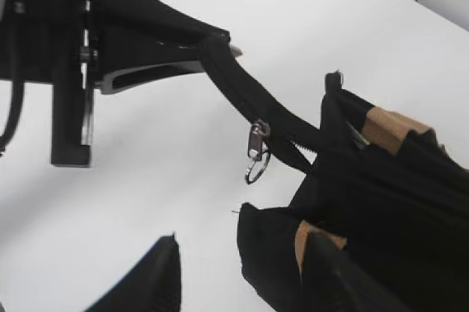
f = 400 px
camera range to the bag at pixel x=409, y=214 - 20.7 cm
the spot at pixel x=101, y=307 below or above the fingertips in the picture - below
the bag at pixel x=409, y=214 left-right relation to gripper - right
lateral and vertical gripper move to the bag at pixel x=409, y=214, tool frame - right: 8.7 cm; down: 2.7 cm
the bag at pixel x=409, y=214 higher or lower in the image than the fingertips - higher
